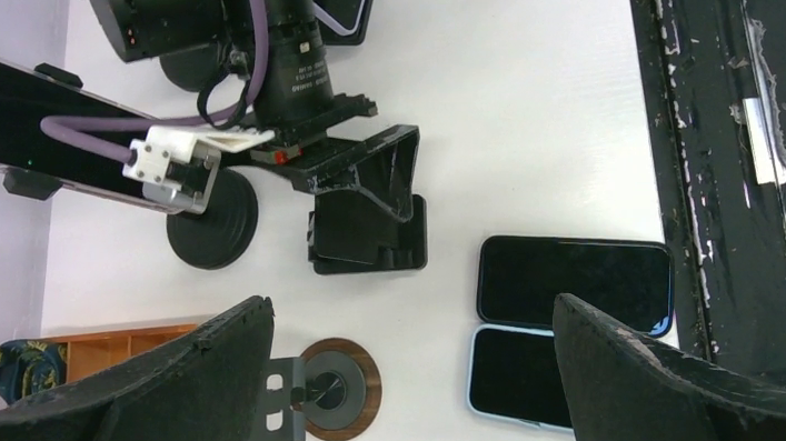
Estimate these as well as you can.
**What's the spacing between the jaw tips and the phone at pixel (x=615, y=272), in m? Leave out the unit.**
0.278

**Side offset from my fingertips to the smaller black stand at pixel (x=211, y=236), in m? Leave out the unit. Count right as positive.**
-0.213

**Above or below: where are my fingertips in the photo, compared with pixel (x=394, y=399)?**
above

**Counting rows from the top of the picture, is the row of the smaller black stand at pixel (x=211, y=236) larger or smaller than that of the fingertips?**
smaller

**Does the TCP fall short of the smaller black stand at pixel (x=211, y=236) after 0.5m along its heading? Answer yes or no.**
no

